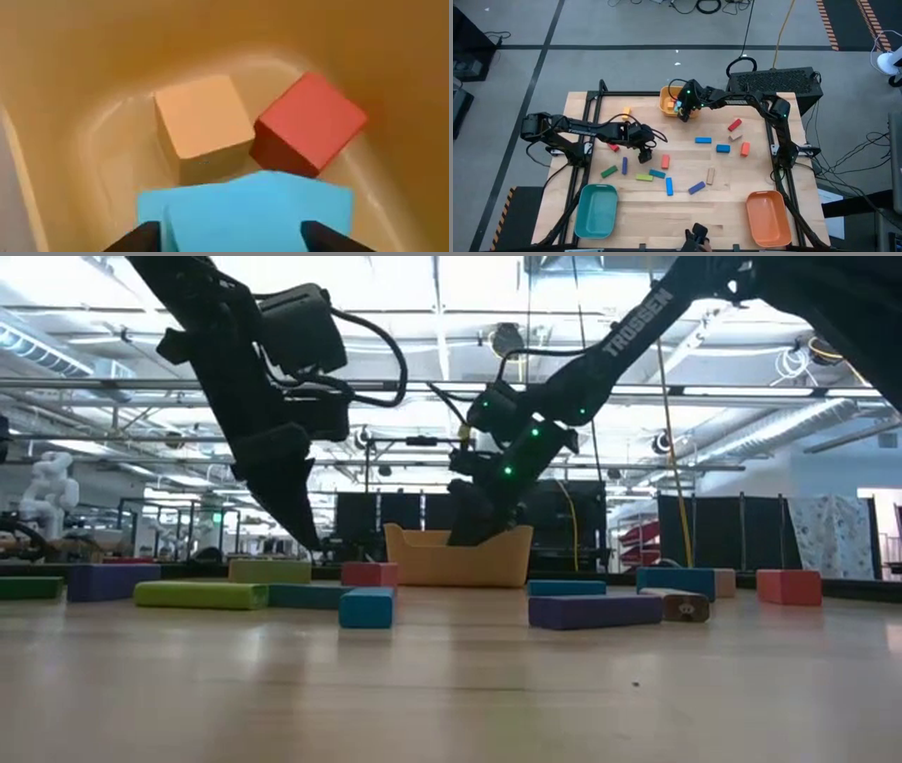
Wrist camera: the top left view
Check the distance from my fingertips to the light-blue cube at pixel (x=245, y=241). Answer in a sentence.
The gap from the gripper tips to the light-blue cube at pixel (x=245, y=241) is around 10 millimeters.
